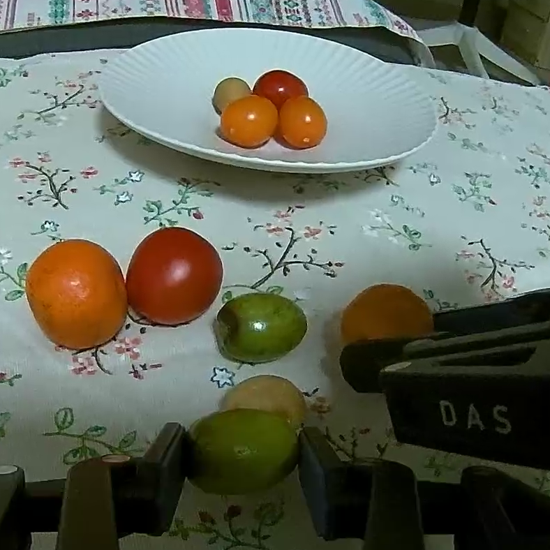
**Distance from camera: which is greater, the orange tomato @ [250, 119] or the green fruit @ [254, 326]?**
The orange tomato.

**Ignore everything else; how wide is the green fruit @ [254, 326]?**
Approximately 3.6 centimetres.

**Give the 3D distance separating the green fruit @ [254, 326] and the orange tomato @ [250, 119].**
Approximately 15.8 centimetres.

